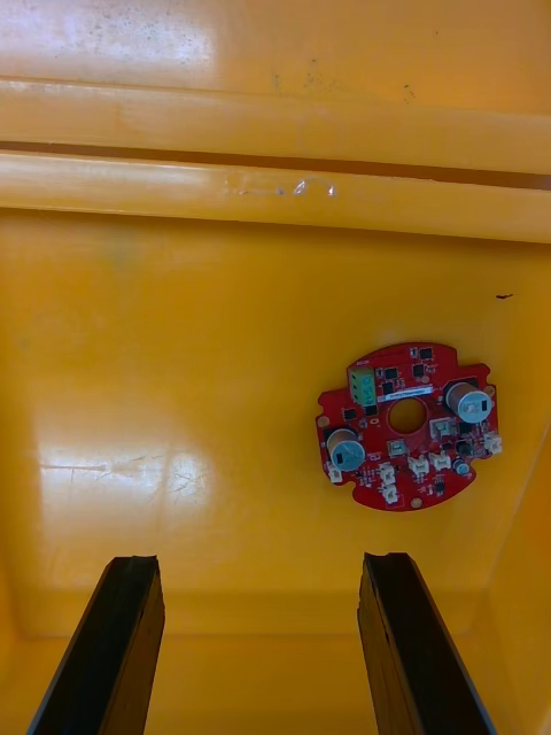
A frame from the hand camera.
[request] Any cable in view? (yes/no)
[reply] no
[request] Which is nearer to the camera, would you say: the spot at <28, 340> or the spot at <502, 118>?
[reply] spot at <502, 118>
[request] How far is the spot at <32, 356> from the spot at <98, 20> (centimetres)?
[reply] 14.3
